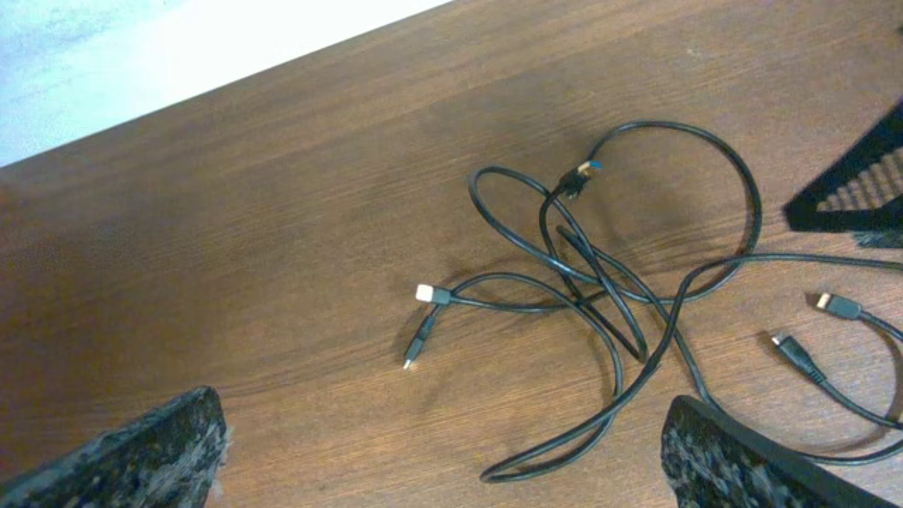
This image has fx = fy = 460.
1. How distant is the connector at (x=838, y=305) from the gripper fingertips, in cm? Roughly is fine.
41
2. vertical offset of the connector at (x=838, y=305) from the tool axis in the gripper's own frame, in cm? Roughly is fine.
down 12
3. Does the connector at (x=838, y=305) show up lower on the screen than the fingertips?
no
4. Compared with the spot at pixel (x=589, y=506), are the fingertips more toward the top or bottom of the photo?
top
